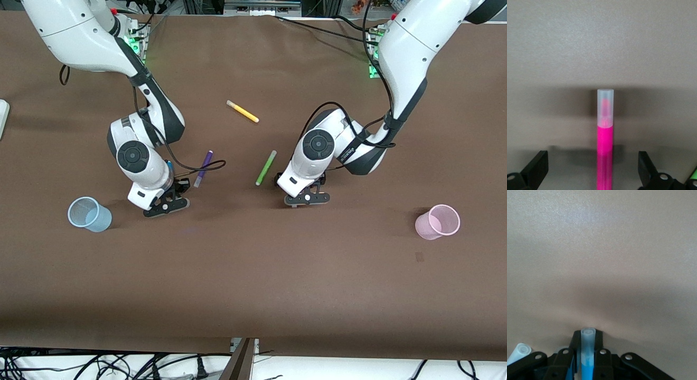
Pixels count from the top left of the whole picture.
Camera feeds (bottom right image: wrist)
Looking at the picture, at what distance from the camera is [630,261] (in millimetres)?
142

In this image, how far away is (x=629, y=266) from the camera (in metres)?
0.14

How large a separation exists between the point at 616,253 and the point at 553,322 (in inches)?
3.64

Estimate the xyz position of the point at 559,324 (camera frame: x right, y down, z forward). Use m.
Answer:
(-0.043, 0.039, 0.154)

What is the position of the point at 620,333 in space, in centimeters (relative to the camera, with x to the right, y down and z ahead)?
(1.9, 4.9, 15.4)

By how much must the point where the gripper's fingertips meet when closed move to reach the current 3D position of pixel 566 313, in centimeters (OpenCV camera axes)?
(-2.2, -3.2, -1.1)

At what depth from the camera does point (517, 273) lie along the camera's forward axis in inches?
5.75

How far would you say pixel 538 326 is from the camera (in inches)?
6.10

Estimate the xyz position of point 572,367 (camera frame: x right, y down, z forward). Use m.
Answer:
(-0.022, 0.063, 0.116)

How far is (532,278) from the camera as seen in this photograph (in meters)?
0.15

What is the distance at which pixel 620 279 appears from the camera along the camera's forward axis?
145mm

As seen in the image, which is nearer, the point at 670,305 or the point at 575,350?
the point at 575,350

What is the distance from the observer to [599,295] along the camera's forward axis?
0.486 feet

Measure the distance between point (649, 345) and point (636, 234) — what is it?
0.11m

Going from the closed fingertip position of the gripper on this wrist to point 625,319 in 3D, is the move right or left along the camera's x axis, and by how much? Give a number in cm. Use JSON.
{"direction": "right", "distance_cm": 3.7}

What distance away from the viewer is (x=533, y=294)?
149 millimetres

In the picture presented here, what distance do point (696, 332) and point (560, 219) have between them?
0.557 feet

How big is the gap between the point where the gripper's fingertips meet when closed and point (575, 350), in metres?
0.04

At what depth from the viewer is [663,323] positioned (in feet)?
0.50

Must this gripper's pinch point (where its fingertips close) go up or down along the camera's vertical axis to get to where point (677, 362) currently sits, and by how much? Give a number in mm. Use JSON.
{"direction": "down", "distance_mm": 20}

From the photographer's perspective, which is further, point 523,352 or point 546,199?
point 523,352

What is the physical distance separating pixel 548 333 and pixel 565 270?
6.8 centimetres

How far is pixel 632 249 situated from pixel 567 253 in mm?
60

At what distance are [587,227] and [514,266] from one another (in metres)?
0.08
